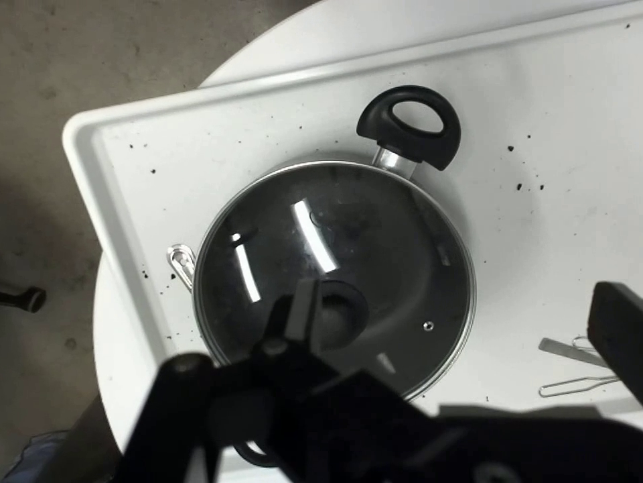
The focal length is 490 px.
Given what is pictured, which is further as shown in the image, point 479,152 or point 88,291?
point 88,291

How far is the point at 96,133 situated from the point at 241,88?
6.22 inches

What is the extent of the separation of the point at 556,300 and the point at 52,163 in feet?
4.153

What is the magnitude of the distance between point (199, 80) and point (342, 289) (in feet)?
3.193

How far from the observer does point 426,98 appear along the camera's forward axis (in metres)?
0.366

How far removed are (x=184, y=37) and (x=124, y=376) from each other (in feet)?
2.807

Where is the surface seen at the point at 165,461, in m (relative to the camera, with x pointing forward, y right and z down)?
(0.084, -0.026, 0.037)

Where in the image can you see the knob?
(341,314)

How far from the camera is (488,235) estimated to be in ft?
1.698

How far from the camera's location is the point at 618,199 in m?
0.491

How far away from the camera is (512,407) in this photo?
0.582 m

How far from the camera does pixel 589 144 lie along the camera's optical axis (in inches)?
18.79

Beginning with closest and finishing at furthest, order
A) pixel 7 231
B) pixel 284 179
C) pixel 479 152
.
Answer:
pixel 284 179
pixel 479 152
pixel 7 231

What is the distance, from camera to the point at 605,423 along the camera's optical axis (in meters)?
0.091

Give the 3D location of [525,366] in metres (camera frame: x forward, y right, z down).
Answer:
(0.562, 0.241, 0.148)

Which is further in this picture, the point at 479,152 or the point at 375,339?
the point at 375,339

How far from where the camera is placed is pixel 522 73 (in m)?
0.459

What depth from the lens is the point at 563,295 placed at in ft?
1.737
